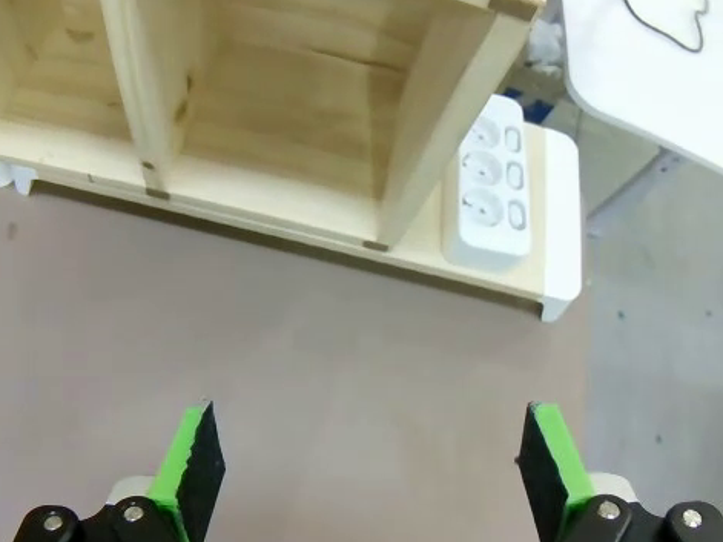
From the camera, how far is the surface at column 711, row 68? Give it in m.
~0.836 m
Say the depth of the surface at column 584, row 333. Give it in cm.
~55.1 cm
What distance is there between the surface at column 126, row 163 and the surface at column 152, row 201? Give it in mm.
~42 mm
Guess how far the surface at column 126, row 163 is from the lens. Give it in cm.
~44.3 cm
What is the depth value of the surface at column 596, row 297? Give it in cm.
~165.0 cm
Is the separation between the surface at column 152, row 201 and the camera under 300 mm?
nope
